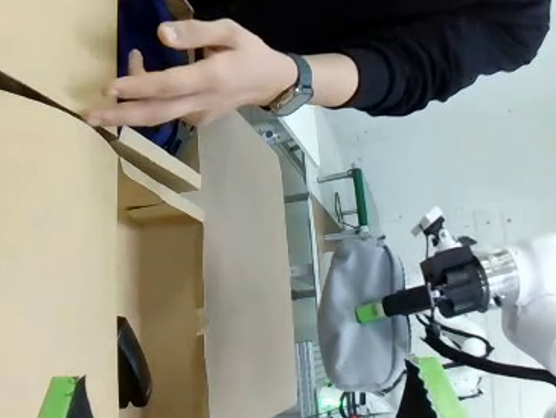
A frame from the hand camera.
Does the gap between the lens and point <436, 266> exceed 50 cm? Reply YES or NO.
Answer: YES
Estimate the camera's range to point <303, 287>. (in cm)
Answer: Close to 226.6 cm.
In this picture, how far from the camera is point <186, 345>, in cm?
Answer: Somewhere near 58.1 cm.
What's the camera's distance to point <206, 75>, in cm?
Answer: 43.4 cm from the camera.
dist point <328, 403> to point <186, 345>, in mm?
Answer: Straight line: 1693 mm.
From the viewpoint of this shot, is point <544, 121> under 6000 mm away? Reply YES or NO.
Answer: YES
